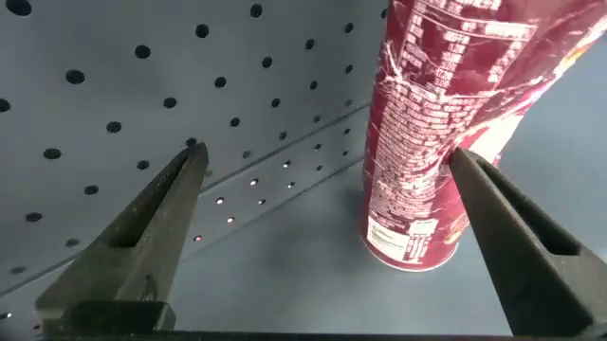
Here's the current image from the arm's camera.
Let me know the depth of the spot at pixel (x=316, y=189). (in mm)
Approximately 241 millimeters.
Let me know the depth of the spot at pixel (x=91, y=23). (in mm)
Approximately 103 millimeters.
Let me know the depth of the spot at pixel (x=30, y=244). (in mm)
Approximately 142 millimeters.
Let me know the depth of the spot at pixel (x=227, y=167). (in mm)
Approximately 180 millimeters.
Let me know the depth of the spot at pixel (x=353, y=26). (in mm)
Approximately 165 millimeters.
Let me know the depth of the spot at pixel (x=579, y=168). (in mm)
Approximately 248 millimeters.
